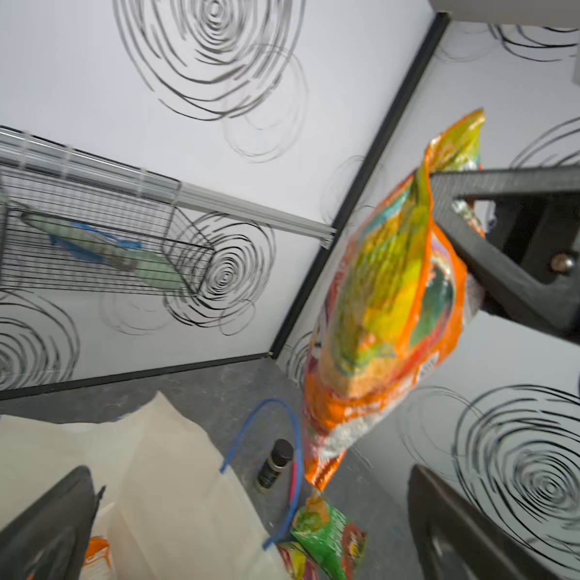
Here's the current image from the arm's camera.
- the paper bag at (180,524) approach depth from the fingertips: 0.150 m
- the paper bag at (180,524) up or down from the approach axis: down
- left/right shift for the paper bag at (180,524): left: 0.076 m
